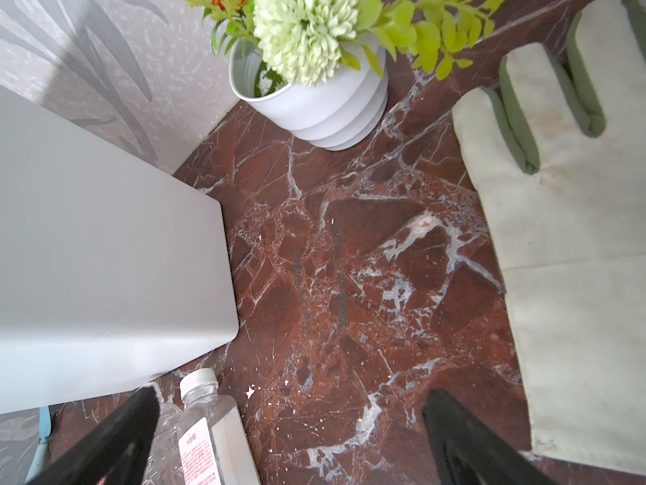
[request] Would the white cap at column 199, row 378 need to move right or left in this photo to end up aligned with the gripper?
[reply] right
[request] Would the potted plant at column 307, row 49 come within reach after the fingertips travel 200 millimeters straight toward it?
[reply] yes
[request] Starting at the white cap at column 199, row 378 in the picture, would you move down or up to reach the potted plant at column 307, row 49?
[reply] up
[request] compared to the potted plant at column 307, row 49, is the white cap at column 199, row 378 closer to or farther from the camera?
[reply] farther
